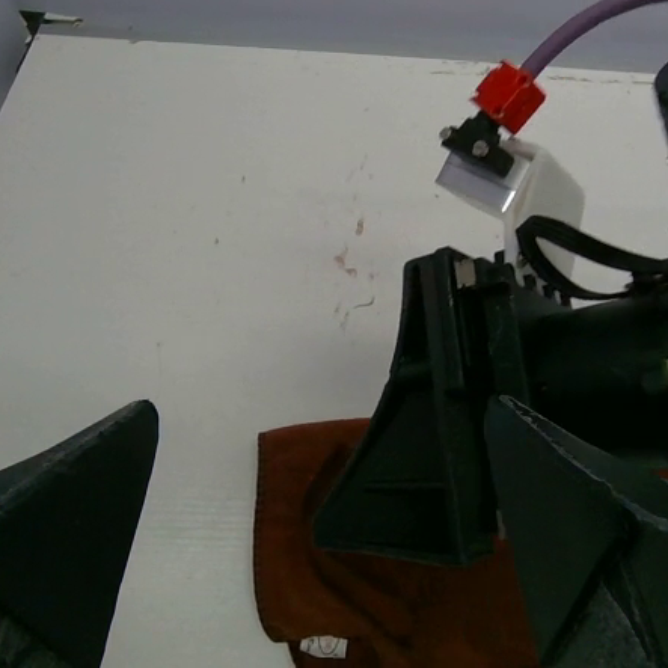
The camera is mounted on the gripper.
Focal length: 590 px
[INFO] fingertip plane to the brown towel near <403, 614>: 0.7 centimetres.
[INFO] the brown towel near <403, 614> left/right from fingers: Right 3.4 centimetres.
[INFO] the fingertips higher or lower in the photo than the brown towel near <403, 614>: Higher.
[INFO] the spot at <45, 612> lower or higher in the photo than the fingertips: Lower.
